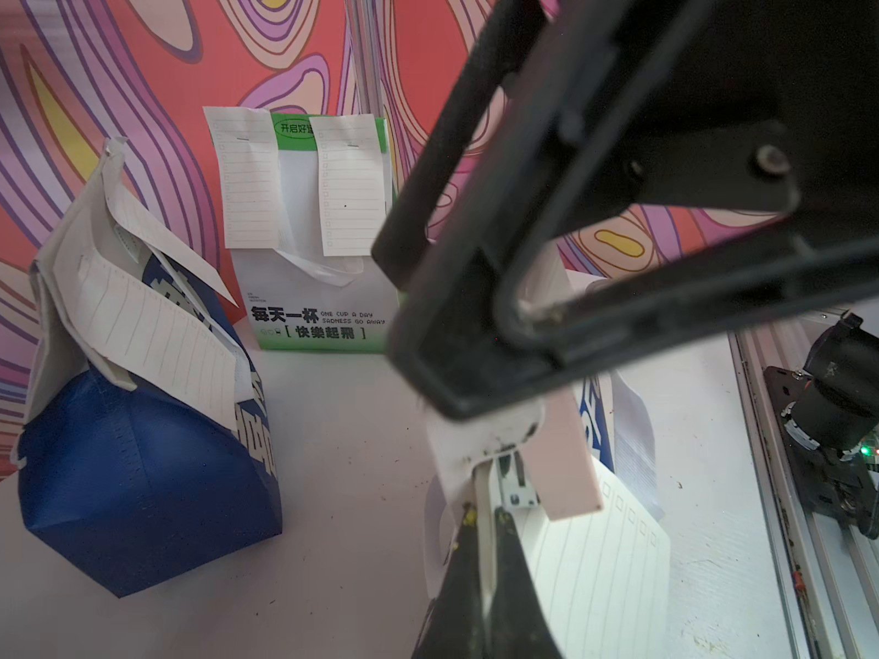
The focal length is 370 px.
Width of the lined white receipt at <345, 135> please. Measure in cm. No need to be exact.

7 centimetres.

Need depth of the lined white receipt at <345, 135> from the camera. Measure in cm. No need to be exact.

40 centimetres.

